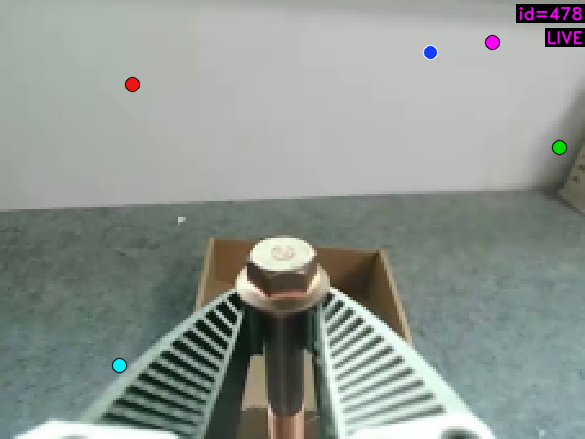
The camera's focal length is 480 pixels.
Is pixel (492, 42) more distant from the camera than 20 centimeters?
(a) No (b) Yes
(b)
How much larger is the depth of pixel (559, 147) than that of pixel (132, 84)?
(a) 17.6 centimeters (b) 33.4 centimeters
(a)
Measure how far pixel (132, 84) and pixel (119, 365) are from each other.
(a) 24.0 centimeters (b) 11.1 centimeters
(a)
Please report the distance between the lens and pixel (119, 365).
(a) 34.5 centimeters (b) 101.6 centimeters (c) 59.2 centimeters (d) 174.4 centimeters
(a)
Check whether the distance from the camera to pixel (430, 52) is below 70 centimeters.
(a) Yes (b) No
(a)
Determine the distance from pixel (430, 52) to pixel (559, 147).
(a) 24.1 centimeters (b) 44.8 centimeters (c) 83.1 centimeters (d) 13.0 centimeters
(a)
